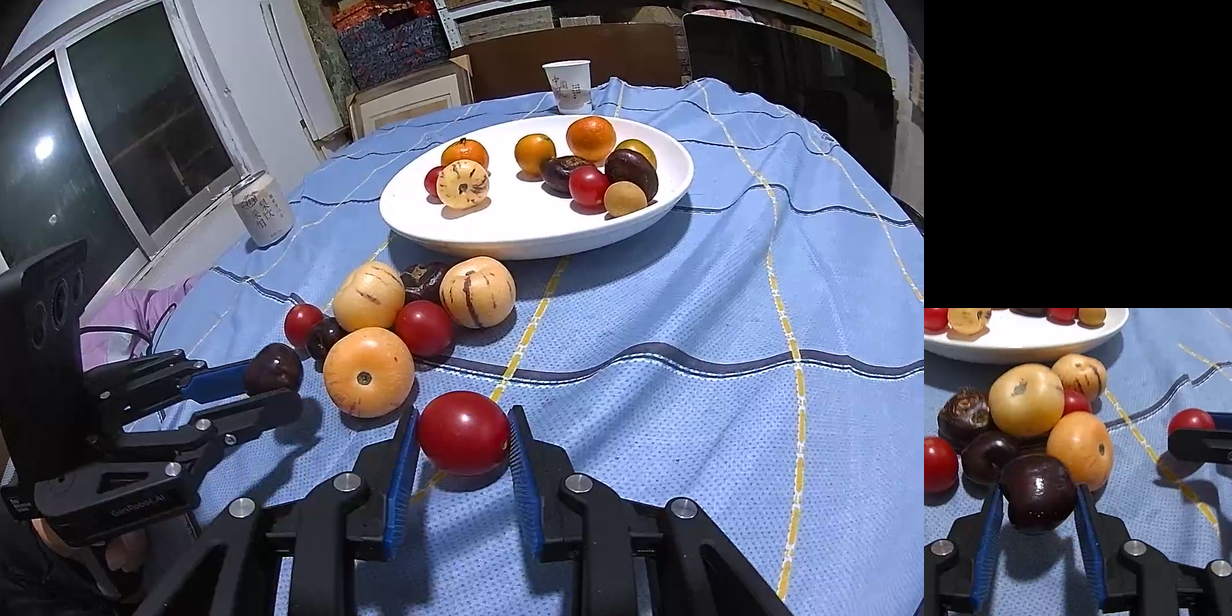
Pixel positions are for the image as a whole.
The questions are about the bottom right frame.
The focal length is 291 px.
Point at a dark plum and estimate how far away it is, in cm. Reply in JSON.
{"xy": [1037, 492], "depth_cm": 10.6}
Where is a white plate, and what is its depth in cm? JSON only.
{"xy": [1009, 345], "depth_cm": 19.9}
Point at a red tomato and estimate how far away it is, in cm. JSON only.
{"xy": [1191, 421], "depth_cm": 15.5}
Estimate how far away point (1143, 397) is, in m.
0.229
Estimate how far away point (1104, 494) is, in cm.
16.2
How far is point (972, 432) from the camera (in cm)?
17.0
